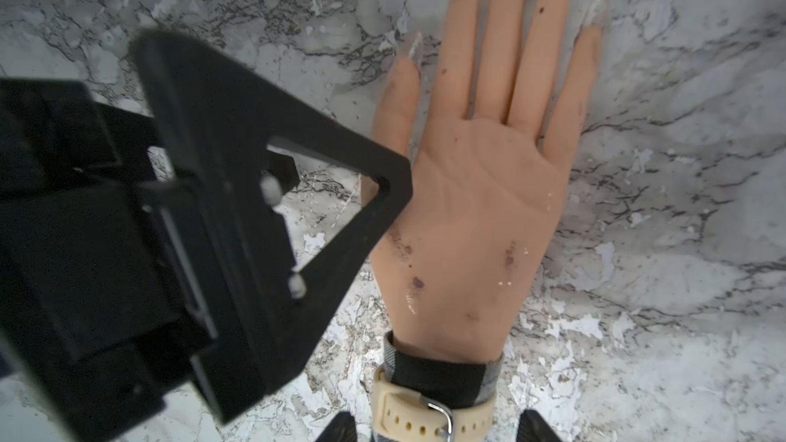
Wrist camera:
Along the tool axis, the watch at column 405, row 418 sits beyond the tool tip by 1.7 centimeters.
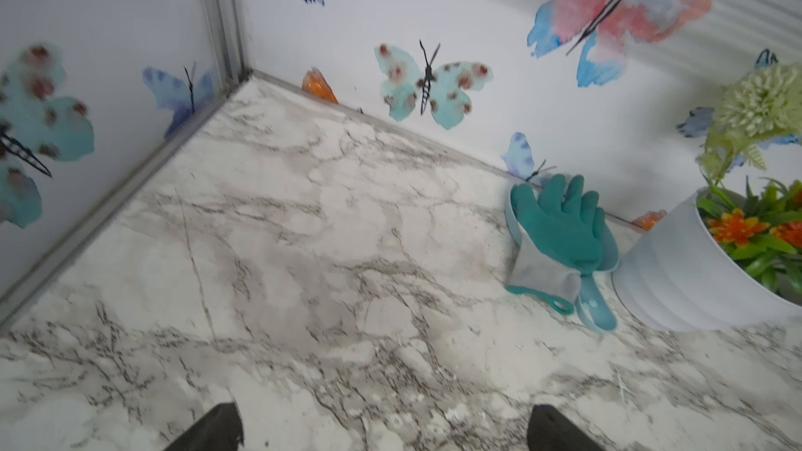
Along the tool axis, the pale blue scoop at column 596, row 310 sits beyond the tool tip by 17.3 centimeters.
